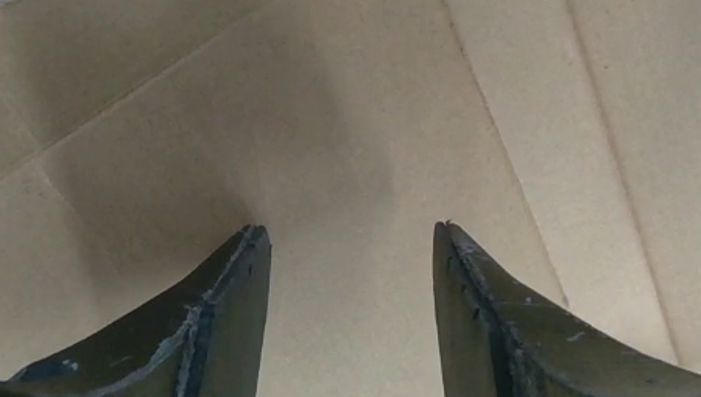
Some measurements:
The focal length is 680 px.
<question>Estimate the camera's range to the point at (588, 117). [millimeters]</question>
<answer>172 millimeters</answer>
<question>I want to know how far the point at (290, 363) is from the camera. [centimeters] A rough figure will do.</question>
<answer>18 centimeters</answer>
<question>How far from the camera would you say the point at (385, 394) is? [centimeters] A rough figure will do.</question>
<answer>19 centimeters</answer>
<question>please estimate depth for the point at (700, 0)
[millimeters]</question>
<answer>156 millimeters</answer>
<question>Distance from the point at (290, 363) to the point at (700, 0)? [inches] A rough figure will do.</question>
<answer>5 inches</answer>
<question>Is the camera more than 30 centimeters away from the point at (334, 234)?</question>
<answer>no</answer>
